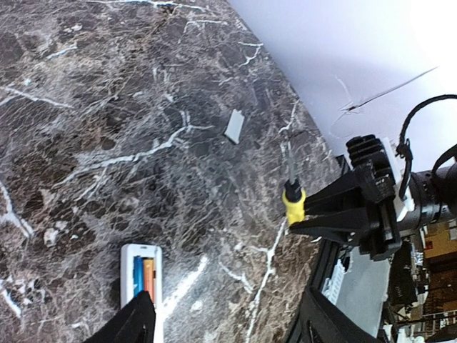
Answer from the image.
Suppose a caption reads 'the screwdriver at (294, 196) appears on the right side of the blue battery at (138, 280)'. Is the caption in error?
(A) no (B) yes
A
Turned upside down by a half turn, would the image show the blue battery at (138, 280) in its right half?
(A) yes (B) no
A
